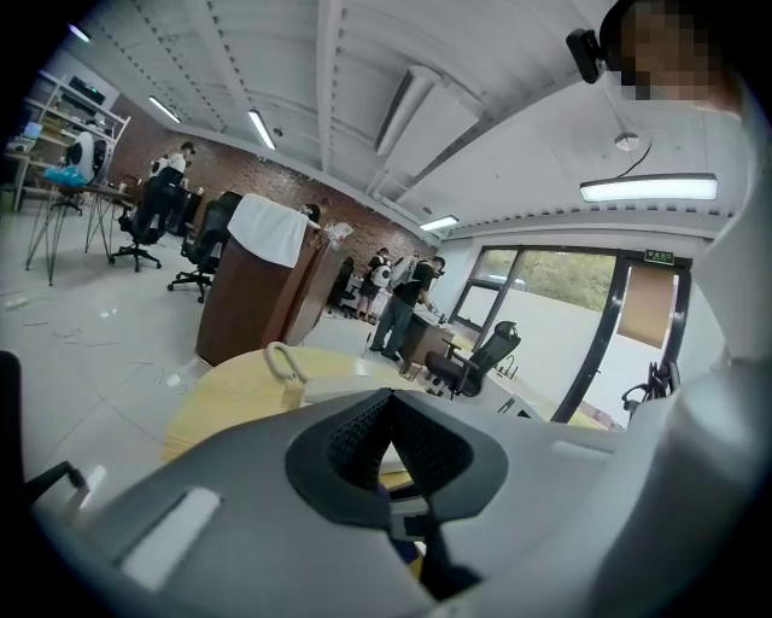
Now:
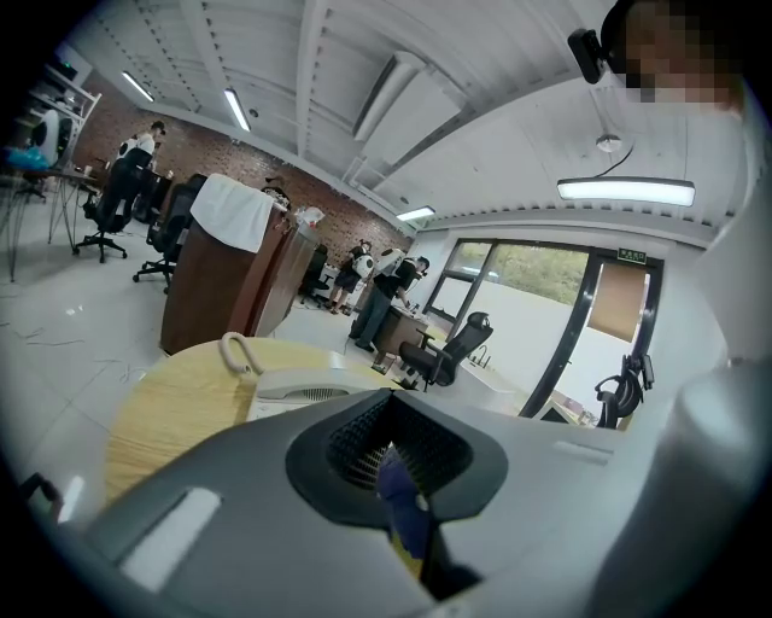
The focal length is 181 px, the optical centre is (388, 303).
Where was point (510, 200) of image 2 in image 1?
[534, 206]
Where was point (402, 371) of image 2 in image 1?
[427, 381]
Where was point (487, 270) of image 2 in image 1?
[514, 278]
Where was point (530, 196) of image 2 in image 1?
[553, 200]
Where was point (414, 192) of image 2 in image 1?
[437, 202]
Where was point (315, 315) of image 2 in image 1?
[342, 325]
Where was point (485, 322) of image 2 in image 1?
[512, 332]
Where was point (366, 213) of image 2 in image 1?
[390, 224]
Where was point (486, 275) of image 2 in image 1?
[513, 283]
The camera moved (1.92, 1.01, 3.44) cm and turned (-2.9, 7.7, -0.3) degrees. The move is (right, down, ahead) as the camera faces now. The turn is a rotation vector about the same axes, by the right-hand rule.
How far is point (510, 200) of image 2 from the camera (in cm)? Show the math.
Match in image 1: (534, 206)
Lens distortion: too large to triangulate
Depth by eye: about 218.1 cm
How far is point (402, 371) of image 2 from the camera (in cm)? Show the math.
Match in image 1: (427, 381)
Lens distortion: small
Without the rotation = (427, 381) rotated by (2.9, -7.7, 0.3) degrees = (401, 369)
Disparity in y = 369 - 371 = -2 px, too small to triangulate
Depth by eye: about 213.6 cm
